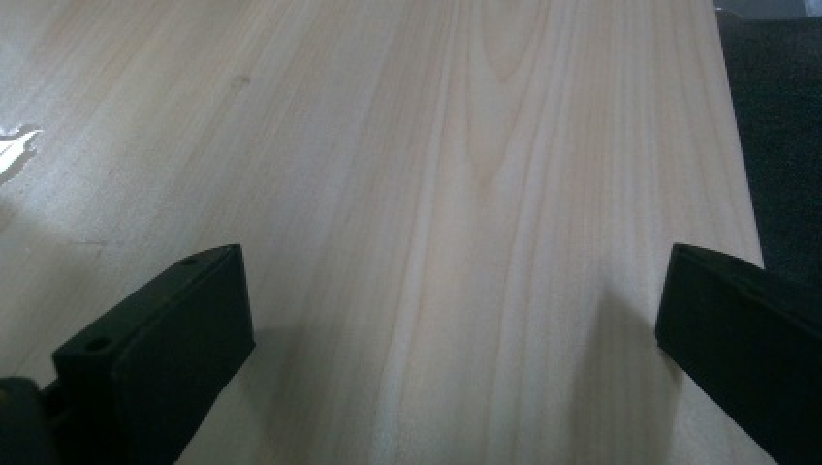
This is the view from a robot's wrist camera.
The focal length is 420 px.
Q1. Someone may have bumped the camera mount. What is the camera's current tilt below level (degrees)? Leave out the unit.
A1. 63

